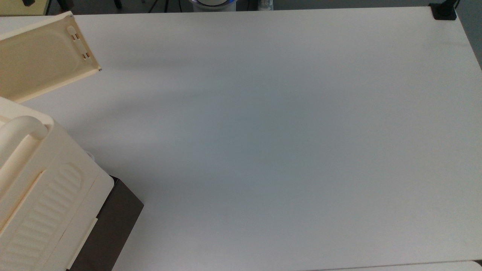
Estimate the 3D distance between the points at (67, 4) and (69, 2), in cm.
0.5
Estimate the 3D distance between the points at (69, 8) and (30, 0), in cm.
7.8
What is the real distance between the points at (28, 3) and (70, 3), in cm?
8.5
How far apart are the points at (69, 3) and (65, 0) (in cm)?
0.8
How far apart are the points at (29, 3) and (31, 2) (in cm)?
0.5
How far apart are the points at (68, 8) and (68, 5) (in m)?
0.008
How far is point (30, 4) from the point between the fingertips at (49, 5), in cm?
3.5
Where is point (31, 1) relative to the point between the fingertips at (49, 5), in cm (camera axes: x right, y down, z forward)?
-3.4, -0.9, 0.4
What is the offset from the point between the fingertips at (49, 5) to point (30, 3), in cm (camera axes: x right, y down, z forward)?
-3.5, -0.5, 0.3
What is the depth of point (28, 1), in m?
0.598
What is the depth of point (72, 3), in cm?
59.1
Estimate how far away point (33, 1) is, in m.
0.611
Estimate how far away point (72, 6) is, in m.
0.600
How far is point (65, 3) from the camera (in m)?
0.584
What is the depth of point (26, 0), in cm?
59.4
